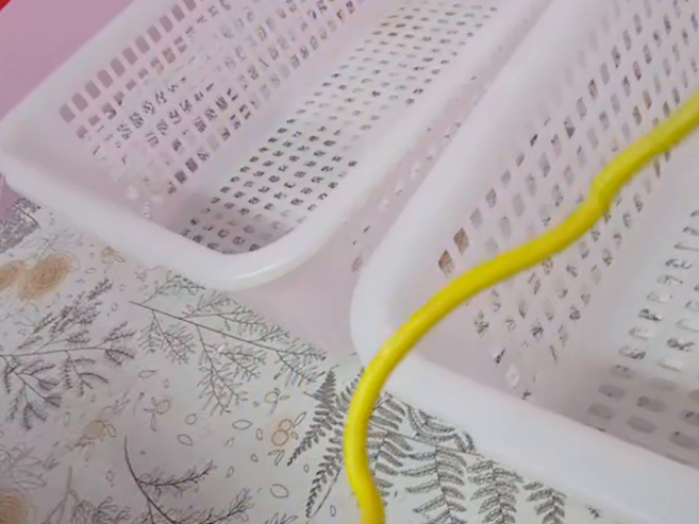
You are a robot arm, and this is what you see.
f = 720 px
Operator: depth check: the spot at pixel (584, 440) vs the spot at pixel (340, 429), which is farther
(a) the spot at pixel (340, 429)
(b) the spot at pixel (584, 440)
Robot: (a)
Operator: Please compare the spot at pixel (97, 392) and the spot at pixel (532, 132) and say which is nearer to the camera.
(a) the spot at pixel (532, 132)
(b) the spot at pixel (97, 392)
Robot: (a)
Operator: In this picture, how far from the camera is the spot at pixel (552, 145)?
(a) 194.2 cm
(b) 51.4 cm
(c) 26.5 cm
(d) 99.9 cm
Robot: (c)
